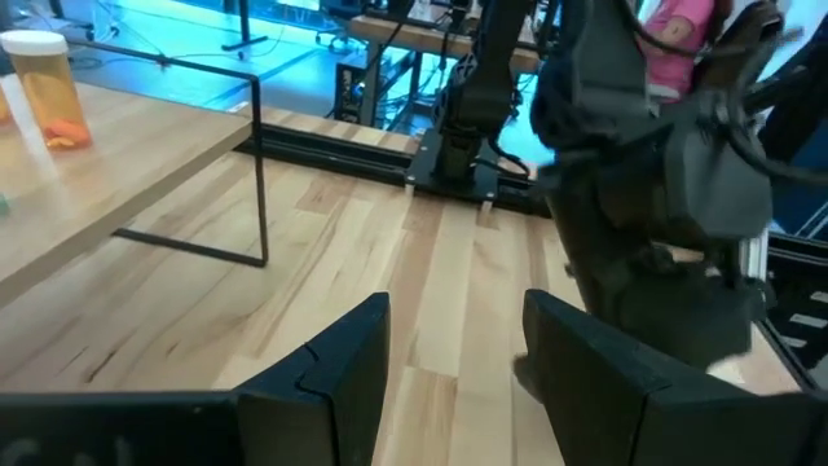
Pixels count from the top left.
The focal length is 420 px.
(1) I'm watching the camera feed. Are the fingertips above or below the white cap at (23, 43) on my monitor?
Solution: below
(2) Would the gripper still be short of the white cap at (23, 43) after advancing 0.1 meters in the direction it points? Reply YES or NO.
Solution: YES
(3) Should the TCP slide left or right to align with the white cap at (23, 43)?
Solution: left
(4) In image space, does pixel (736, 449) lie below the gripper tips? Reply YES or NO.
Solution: YES
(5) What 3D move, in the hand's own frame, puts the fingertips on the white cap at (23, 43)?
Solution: left by 0.215 meters, then up by 0.076 meters, then forward by 0.139 meters
